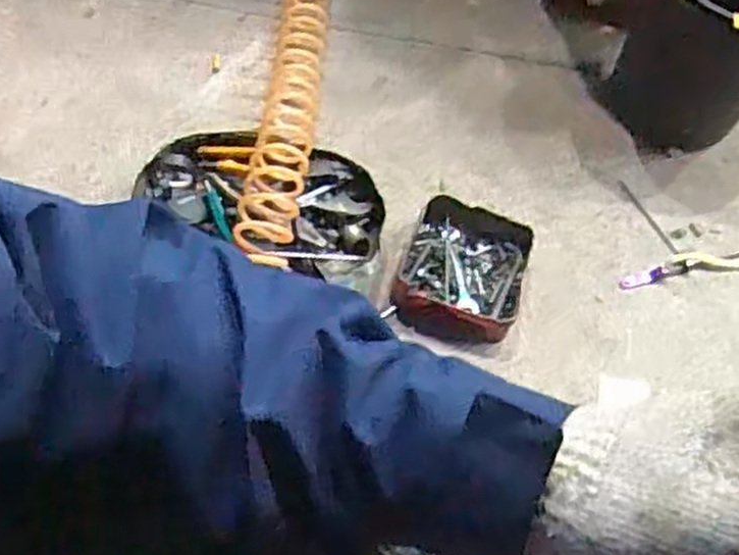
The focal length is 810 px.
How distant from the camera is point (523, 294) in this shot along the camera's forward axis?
1.010 meters

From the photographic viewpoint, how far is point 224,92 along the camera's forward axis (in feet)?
3.823

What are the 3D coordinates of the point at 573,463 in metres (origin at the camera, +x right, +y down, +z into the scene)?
(0.070, 0.064, 0.281)

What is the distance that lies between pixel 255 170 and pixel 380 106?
261 mm

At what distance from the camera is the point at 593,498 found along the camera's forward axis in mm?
271

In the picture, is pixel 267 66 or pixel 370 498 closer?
pixel 370 498

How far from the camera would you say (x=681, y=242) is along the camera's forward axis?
1.095 meters

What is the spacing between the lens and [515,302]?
101.3cm

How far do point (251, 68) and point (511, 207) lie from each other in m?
0.431

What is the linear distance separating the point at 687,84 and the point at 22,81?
0.955m

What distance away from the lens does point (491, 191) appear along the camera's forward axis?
1116mm

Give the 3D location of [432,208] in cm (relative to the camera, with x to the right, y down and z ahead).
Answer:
(8.2, -9.0, 105.2)

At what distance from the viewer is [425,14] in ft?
4.153

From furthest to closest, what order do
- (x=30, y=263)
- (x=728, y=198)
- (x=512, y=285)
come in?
(x=728, y=198) > (x=512, y=285) > (x=30, y=263)

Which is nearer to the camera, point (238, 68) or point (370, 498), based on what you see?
point (370, 498)

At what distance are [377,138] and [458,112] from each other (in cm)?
14.5

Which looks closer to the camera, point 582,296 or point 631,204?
point 582,296

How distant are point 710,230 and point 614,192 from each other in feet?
0.446

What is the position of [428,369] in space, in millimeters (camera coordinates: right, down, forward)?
(24, 37, 325)

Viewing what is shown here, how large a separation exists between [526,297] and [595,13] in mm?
546

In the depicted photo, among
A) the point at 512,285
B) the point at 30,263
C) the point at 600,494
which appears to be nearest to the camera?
the point at 600,494

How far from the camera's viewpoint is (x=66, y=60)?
1.169 meters

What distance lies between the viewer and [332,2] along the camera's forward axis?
3.981 ft
